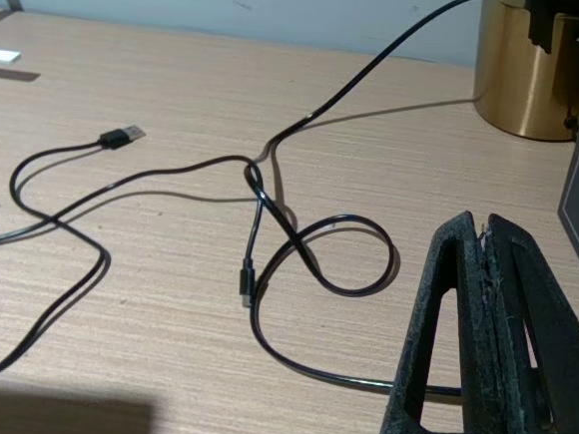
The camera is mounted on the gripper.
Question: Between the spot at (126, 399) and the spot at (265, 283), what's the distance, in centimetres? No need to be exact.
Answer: 11

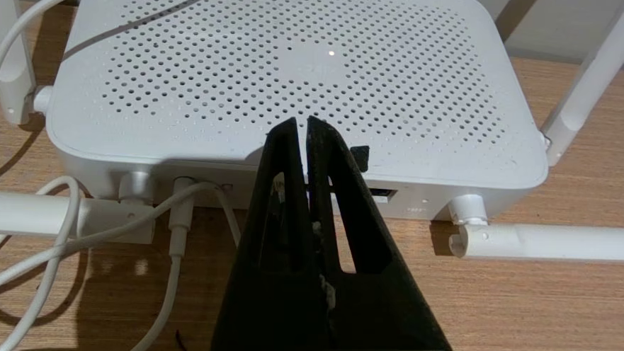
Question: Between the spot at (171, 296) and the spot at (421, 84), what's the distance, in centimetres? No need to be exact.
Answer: 14

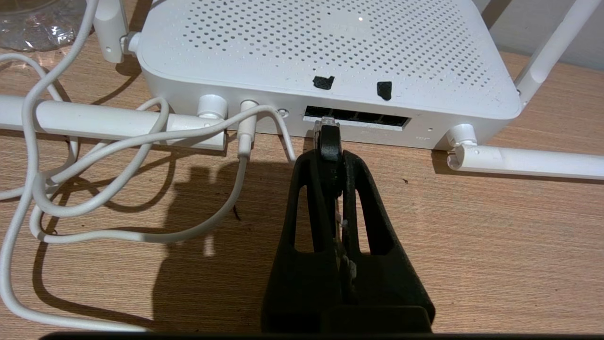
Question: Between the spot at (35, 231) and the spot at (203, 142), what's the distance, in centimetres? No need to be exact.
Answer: 8

